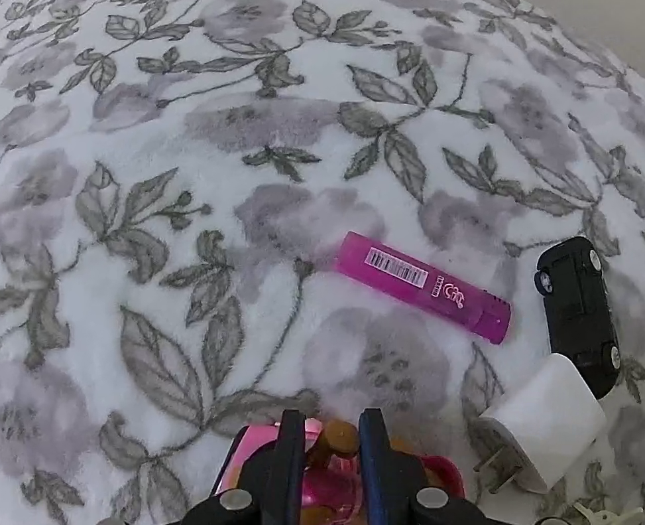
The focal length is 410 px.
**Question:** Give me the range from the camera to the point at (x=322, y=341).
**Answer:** 16.2 centimetres

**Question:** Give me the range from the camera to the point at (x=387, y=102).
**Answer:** 21.8 centimetres

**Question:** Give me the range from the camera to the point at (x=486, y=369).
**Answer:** 16.1 centimetres

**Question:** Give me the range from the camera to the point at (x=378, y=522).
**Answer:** 6.7 centimetres

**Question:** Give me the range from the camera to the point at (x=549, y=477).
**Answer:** 12.0 centimetres

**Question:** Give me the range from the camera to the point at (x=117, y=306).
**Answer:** 16.3 centimetres

